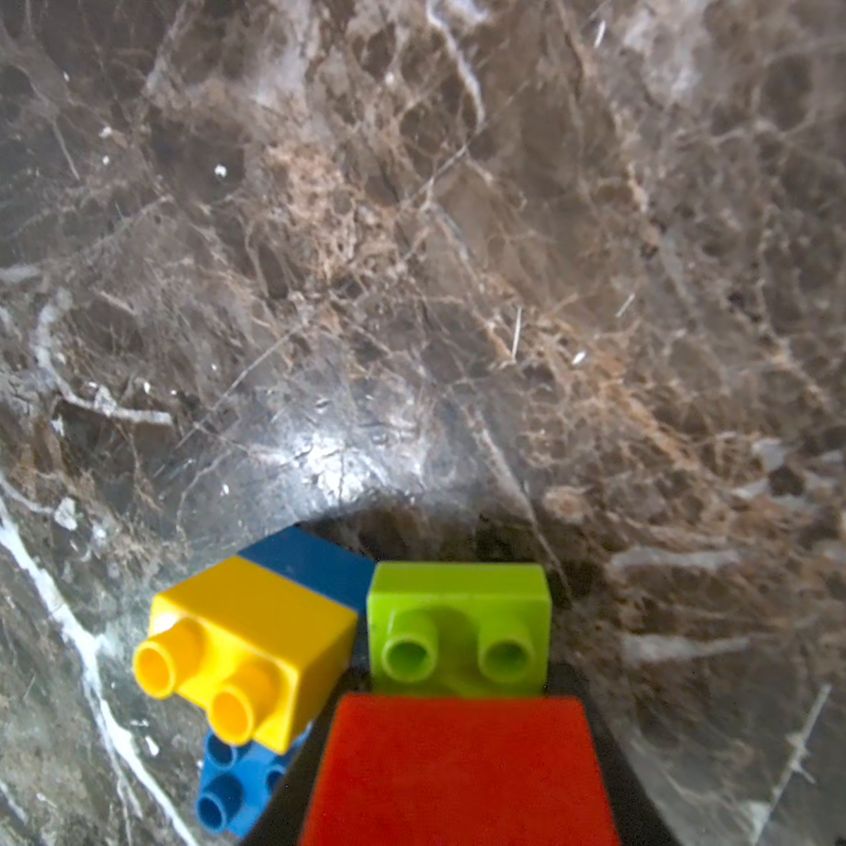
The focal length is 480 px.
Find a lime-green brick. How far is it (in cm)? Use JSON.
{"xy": [460, 610], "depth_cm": 8.1}
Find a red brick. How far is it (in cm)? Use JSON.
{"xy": [457, 770], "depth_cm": 5.9}
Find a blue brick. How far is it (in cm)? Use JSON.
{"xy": [232, 792], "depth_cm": 9.9}
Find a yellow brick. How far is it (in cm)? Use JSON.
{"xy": [251, 645], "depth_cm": 8.1}
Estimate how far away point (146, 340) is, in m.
0.130
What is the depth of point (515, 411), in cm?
10.0
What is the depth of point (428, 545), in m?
0.110
